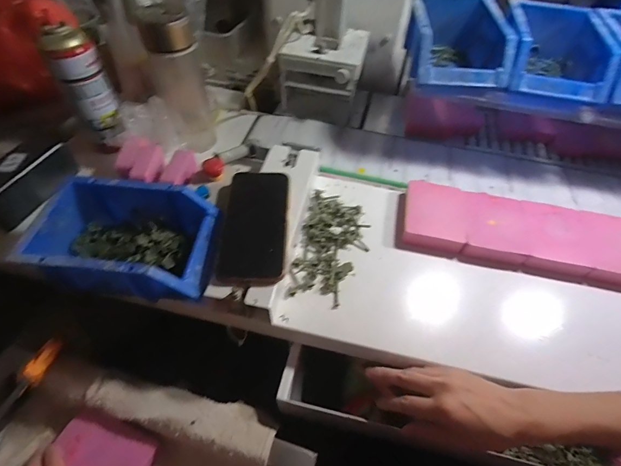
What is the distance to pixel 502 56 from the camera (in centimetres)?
45.0

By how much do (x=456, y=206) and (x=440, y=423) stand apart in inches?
10.85

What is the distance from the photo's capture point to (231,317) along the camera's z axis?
0.396 metres

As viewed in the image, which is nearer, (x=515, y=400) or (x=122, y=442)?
(x=515, y=400)

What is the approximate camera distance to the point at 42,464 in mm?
365

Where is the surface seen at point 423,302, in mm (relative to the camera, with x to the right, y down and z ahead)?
(306, 187, 898)

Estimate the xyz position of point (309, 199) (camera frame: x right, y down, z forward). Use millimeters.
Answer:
(0, -48, 498)

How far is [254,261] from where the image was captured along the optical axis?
0.377 m

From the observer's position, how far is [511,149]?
580 mm

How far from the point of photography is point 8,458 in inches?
15.25

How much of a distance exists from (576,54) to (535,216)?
242mm

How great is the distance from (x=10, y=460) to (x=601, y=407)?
60.9cm

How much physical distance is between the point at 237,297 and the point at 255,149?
261 mm

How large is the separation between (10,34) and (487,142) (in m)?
0.769

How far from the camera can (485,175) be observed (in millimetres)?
526

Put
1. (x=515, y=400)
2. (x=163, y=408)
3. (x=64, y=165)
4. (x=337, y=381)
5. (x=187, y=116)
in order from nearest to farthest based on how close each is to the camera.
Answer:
(x=515, y=400) → (x=163, y=408) → (x=337, y=381) → (x=64, y=165) → (x=187, y=116)

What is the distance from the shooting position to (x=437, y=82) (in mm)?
452

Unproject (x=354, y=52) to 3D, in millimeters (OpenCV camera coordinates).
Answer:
(71, -283, 541)

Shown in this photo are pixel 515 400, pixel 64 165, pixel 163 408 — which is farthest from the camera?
pixel 64 165

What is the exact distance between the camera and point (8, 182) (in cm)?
43.8

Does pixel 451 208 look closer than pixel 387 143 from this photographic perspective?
Yes

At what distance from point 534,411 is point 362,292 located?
643mm

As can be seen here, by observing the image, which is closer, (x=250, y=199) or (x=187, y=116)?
(x=250, y=199)
